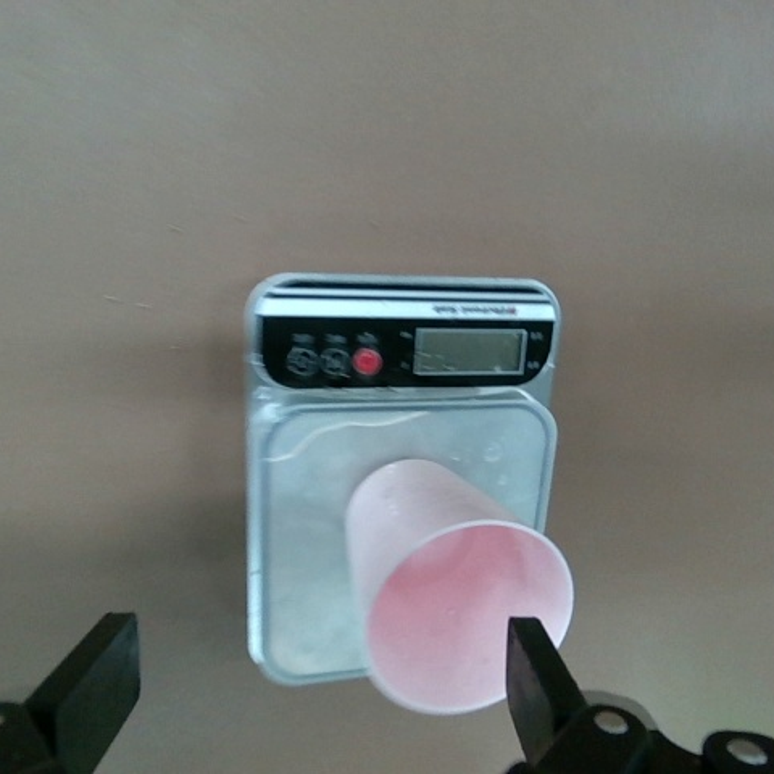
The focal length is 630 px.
(1) Checking alignment with the scale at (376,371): does the arm go left or right? Reply in plain English.
Solution: Right, judging by the image.
(2) How far is the scale beyond where the jaws currently end, along the gripper axis? Reply in plain English.
Solution: I'd say 5.0 inches.
(3) My hand camera: how far up or down to the scale from my aim? Reply in plain English.
Solution: Moving 2.4 inches up aligns it.
